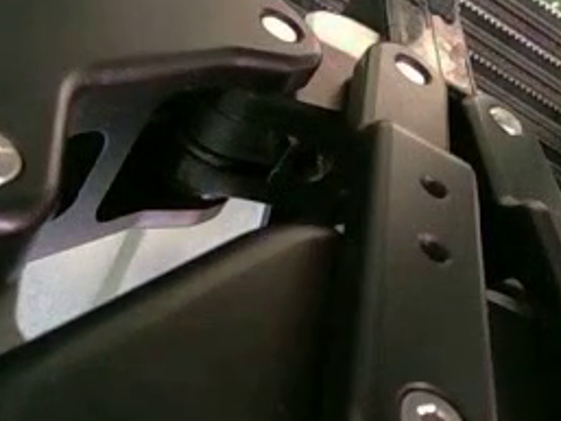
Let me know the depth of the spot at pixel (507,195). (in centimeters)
about 11.3 centimeters

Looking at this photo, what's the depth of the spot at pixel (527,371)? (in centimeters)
about 9.3 centimeters

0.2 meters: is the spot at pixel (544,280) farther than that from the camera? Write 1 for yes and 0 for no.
0

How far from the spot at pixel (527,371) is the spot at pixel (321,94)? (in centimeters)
about 5.0 centimeters

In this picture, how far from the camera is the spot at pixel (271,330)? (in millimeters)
about 81 millimeters

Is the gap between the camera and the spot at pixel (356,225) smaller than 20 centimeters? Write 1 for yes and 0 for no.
1

